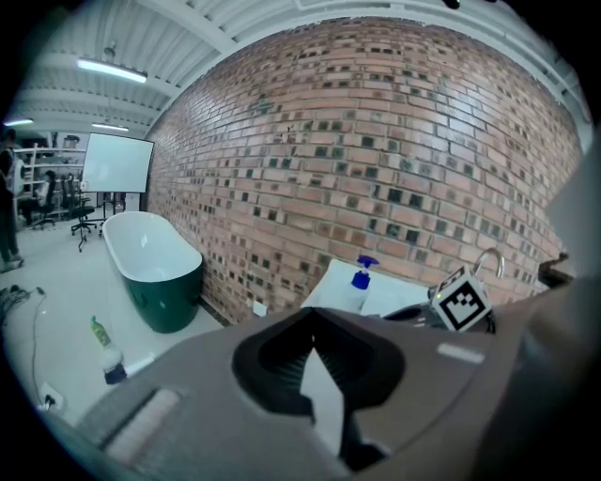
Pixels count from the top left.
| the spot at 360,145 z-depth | 44.6 cm |
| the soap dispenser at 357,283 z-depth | 22.6 cm |
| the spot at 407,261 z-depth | 43.9 cm |
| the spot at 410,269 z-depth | 43.6 cm |
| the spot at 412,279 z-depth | 43.5 cm |
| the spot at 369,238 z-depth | 48.3 cm |
